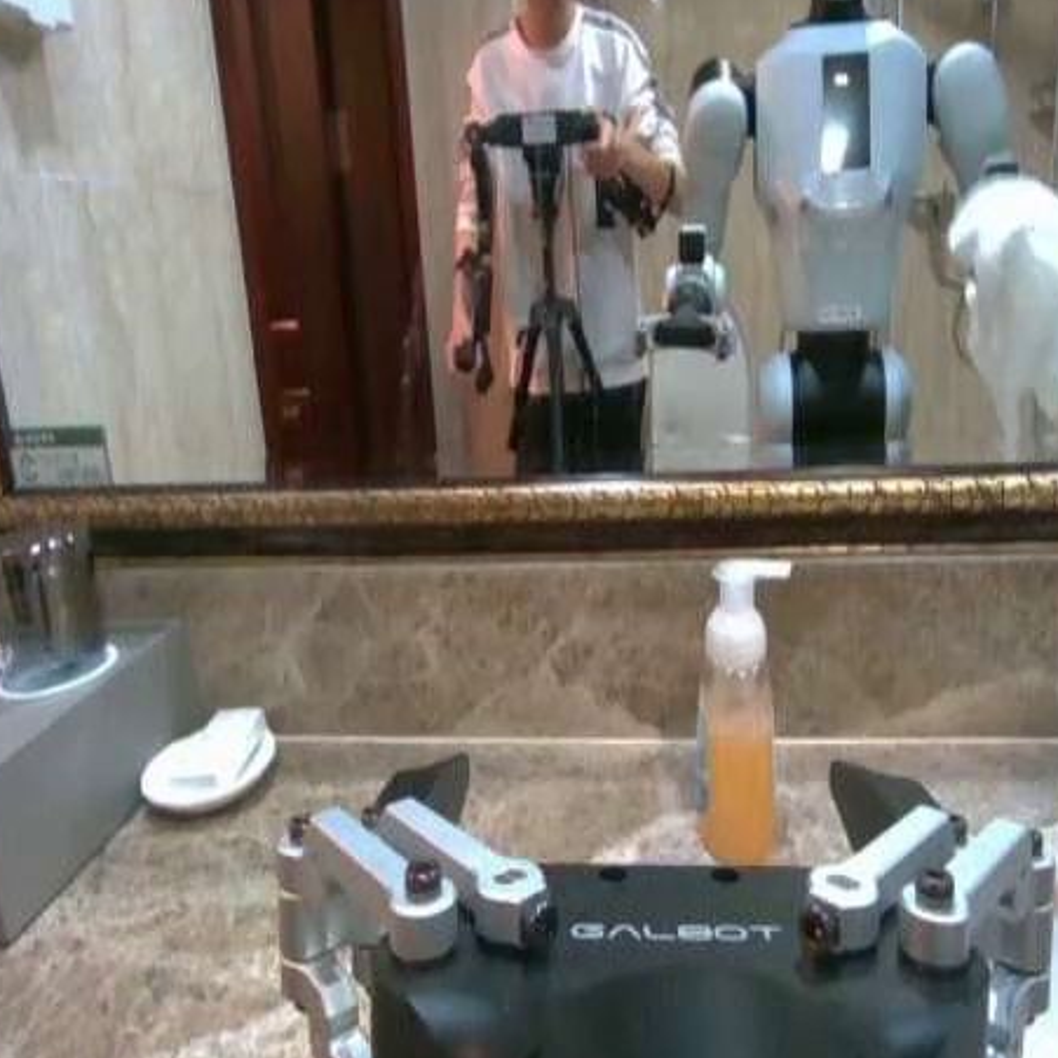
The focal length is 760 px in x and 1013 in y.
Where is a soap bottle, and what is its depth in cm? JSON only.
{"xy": [735, 707], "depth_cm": 49.6}
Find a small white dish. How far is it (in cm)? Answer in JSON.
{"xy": [172, 798], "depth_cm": 55.5}
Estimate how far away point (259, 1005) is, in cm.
42.6
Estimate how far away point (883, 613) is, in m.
0.590
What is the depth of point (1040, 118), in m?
2.477
